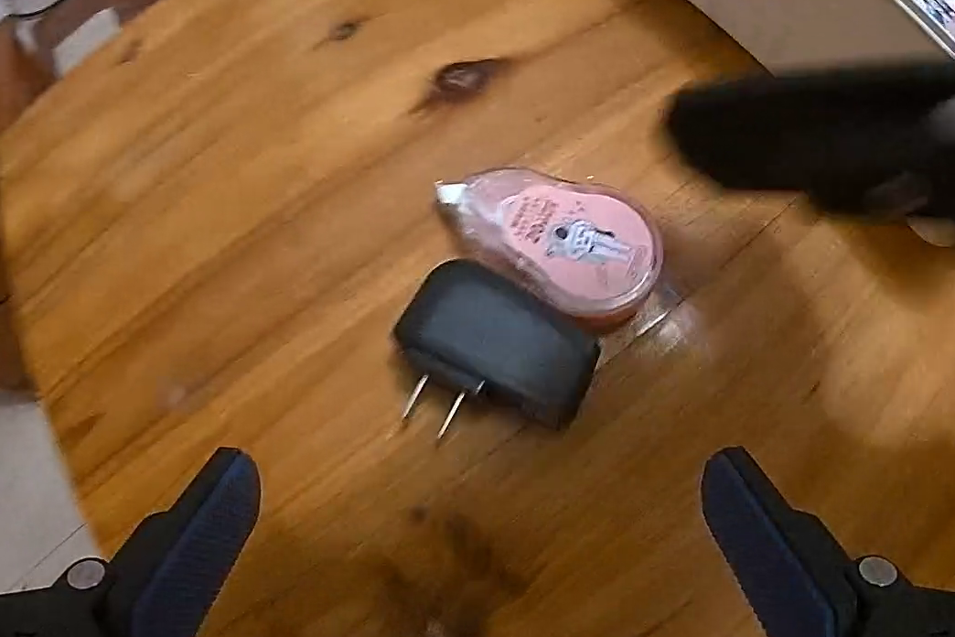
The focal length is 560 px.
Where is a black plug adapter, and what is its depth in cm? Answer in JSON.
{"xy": [497, 356], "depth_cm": 15.9}
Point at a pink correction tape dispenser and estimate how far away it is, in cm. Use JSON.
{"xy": [565, 243], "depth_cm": 17.6}
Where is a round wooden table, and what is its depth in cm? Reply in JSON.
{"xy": [254, 197], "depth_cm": 21.3}
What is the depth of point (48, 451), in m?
0.848
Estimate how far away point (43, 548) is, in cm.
78.4
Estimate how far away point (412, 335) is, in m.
0.163
